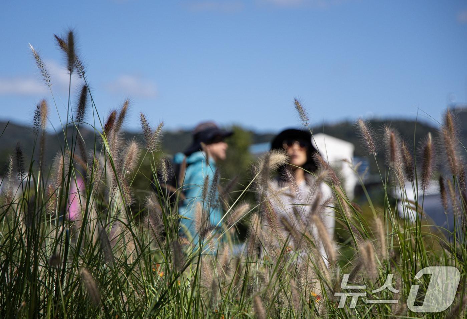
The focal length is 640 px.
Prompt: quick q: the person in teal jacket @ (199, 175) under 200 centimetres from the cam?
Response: no

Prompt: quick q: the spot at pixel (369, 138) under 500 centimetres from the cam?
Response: yes

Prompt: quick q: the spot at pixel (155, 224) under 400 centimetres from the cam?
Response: yes

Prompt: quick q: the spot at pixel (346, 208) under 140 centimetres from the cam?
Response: no

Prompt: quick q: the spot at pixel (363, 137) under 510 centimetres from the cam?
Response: yes

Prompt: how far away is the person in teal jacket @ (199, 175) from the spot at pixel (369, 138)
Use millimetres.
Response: about 1933 millimetres

